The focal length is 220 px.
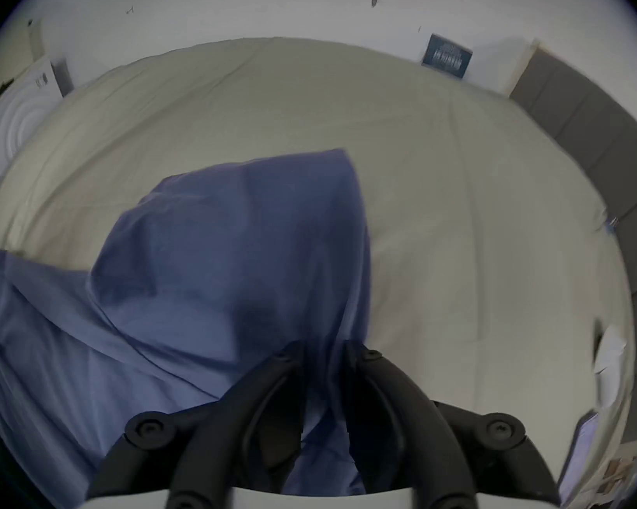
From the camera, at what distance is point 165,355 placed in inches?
3.92

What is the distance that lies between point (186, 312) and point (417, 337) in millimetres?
134

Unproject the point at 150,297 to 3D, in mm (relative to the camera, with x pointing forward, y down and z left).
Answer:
(108, 27, 103)

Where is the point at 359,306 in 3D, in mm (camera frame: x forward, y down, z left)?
(120, 29, -23)

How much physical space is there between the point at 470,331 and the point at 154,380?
200 mm

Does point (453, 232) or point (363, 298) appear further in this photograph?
point (453, 232)

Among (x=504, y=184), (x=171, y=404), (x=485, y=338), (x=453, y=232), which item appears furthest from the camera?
(x=504, y=184)

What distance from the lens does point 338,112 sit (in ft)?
0.683

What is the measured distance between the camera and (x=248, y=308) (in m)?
0.115

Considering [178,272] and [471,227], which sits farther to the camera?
[471,227]

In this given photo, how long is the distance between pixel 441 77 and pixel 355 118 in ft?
1.573

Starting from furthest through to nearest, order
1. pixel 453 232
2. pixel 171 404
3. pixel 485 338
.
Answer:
pixel 453 232 → pixel 485 338 → pixel 171 404

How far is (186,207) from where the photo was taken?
0.130m

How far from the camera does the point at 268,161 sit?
14.9 cm

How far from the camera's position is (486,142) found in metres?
0.229

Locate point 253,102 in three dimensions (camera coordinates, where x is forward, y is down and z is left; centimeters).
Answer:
(20.7, -17.3, 7.6)

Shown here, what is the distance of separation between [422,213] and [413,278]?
55 mm

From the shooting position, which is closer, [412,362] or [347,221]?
[412,362]

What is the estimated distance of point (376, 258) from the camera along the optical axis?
135 mm

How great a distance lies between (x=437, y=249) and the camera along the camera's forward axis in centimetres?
14.2

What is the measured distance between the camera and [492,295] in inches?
5.10

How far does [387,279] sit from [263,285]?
0.073m

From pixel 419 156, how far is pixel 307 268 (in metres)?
0.158
